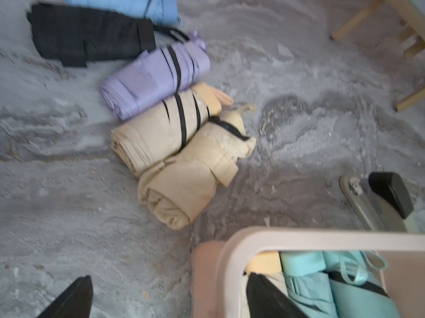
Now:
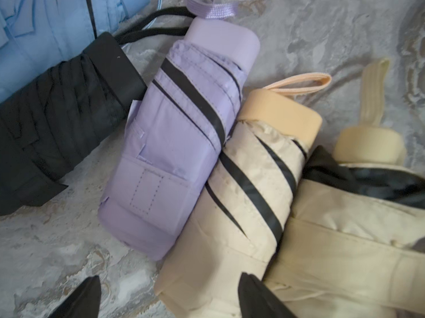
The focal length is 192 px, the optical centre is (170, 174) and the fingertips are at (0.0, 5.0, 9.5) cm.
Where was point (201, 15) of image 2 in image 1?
[192, 40]
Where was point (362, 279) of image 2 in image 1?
[207, 155]
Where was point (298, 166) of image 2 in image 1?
[204, 117]
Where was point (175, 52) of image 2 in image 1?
[175, 44]
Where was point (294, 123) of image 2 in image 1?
[210, 100]
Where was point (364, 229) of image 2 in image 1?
[215, 138]
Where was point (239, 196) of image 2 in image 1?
[174, 106]
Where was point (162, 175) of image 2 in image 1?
[146, 77]
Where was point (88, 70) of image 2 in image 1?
[133, 24]
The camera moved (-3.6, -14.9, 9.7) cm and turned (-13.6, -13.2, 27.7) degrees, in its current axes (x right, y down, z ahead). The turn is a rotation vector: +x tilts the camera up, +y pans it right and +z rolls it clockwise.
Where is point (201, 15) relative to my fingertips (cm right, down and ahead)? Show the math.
Same point in image 1: (192, 40)
Lens distortion: small, but non-square pixels can throw off triangulation
Depth ≈ 13.2 cm
Right of the camera ≈ 2.2 cm
Down from the camera ≈ -10.3 cm
Offset = (right, down, depth) − fingertips = (2.2, -10.3, 13.2) − (0.0, 5.0, 9.5) = (2.2, -15.3, 3.7) cm
Would the fingertips close on that exact spot? no
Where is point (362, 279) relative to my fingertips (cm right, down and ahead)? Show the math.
Same point in image 1: (207, 155)
Lens distortion: small
With the camera's turn undone = (207, 155) rotated by (13.6, 13.2, -27.7) degrees = (231, 76)
Disparity in y = 76 − 279 = -203 px
Pixels from centre = 76 − 174 = -98 px
Depth = (focal length × move down − pixels from centre × move ahead) / disparity = (192 × (-14.9) − (-98) × 9.7) / (-203) = (-2860.8 − (-950.6)) / (-203) = -1910.2 / (-203) = 9.4 cm
Right of the camera ≈ 9.5 cm
Down from the camera ≈ 4.9 cm
Offset = (right, down, depth) − fingertips = (9.5, 4.9, 9.4) − (0.0, 5.0, 9.5) = (9.5, -0.1, -0.1) cm
Would the fingertips close on that exact spot? no
